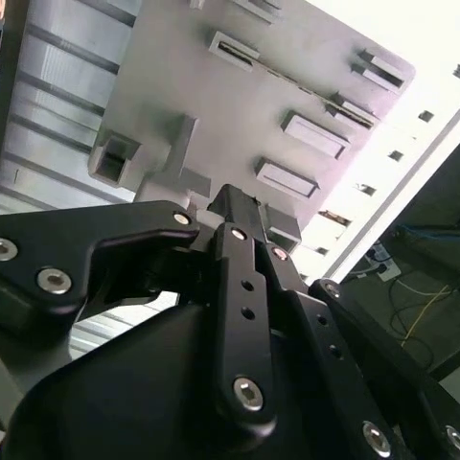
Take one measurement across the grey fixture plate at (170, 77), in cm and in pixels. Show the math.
Physical span ≈ 21.7 cm
Edge pixels: (122, 65), (366, 141)
Span in pixels = √((366 - 122)² + (141 - 65)²) = 256 px
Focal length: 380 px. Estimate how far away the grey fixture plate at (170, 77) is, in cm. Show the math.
Distance from the camera = focal length · physical span / span in pixels = 380 · 21.7 / 256 = 32.2 cm
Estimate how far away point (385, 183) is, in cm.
35.9
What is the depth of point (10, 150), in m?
0.36
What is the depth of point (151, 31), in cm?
29.2
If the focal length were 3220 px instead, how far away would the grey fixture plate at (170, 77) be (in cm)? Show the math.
Distance from the camera = focal length · physical span / span in pixels = 3220 · 21.7 / 256 = 272.9 cm
